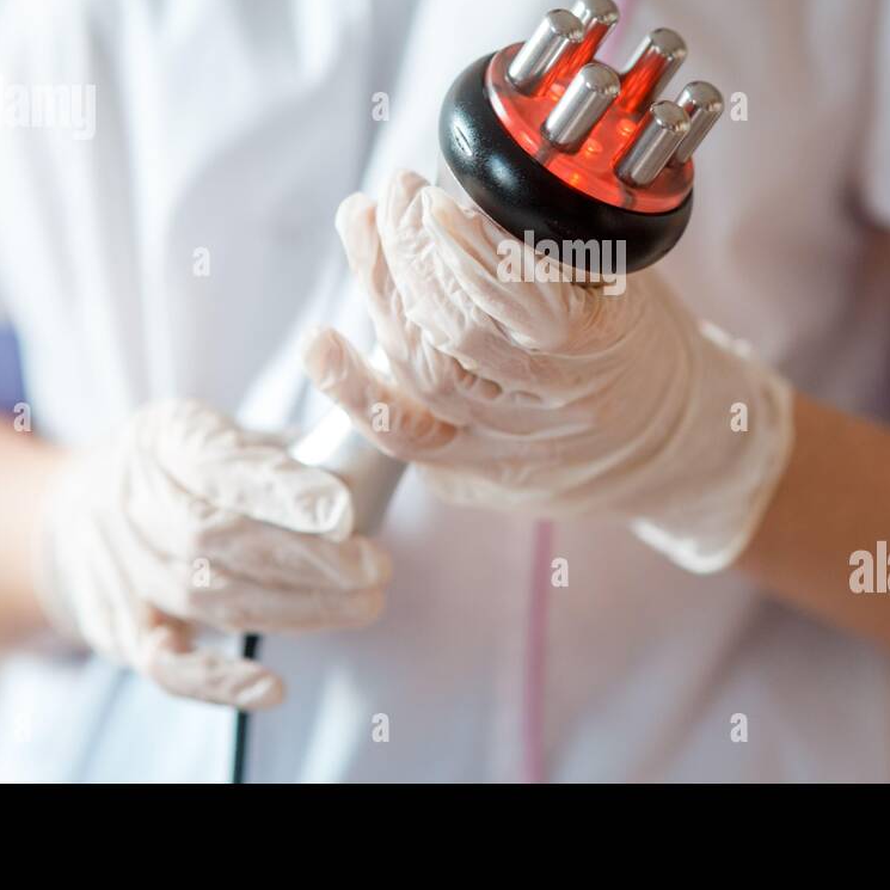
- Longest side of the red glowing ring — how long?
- 57 millimetres
